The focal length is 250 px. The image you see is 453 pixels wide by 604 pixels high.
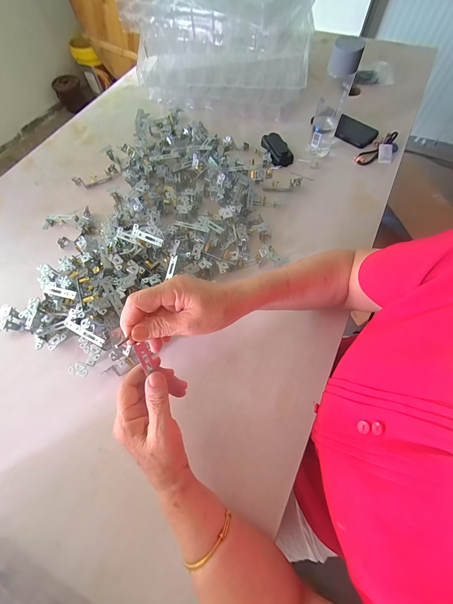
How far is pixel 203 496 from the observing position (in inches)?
11.10

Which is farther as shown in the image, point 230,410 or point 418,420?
point 230,410

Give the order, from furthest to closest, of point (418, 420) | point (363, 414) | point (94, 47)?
1. point (94, 47)
2. point (363, 414)
3. point (418, 420)

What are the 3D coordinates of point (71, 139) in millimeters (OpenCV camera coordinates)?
(-434, -454, 688)

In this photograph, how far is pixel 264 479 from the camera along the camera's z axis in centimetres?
34.5

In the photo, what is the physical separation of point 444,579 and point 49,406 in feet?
1.634

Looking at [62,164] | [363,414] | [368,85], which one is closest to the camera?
[363,414]

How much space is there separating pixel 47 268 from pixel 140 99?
2.120 feet

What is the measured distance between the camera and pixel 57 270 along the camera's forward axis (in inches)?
19.48

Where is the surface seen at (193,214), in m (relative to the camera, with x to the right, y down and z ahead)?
(-0.073, -0.194, 0.547)

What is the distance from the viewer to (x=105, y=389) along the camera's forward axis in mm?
410

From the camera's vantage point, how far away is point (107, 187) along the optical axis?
0.598m

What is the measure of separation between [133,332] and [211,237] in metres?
0.293

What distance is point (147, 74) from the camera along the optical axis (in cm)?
65.3

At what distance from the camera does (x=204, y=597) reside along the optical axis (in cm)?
24.9

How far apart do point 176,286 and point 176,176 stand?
0.428 metres

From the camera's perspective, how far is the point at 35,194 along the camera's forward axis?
609 mm

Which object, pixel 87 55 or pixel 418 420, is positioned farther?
pixel 87 55

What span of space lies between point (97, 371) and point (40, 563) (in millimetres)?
242

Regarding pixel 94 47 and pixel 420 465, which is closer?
pixel 420 465

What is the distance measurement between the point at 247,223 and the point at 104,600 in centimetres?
61.6

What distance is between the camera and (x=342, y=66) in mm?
453

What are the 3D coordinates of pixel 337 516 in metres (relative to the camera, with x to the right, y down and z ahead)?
(0.108, 0.209, 0.239)
